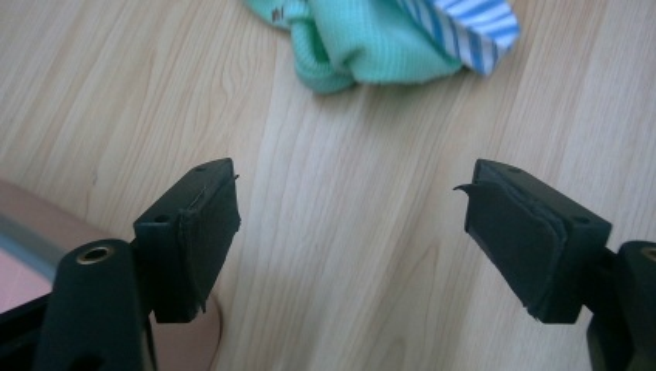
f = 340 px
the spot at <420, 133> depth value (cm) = 18.2
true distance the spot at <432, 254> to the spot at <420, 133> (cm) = 6.4
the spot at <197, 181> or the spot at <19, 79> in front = spot at <197, 181>
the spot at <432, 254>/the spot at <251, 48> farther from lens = spot at <251, 48>
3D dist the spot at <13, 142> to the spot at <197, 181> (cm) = 29.7
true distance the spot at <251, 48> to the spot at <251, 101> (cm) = 4.0
